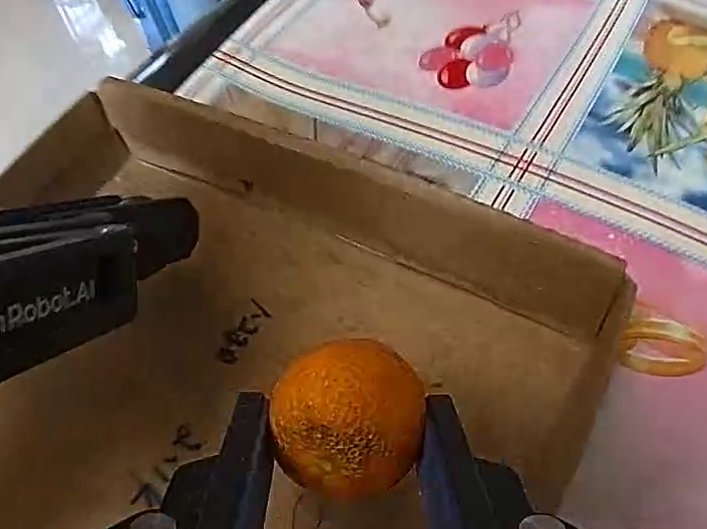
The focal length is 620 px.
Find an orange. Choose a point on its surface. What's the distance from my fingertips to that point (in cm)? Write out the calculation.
Where the fingertips would meet: pixel (342, 420), depth ≈ 12.9 cm
Orange: pixel (348, 419), depth ≈ 10.3 cm
Forward = object depth - fingertip depth = 10.3 - 12.9 = -2.6 cm
Right of the fingertips ≈ 0.1 cm
Down from the fingertips ≈ -0.8 cm
Distance = √(forward² + right² + down²) = √((-2.6)² + 0.1² + (-0.8)²) = 2.7 cm
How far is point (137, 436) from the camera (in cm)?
17.0
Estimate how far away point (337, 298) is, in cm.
18.6
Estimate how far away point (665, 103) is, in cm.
21.4
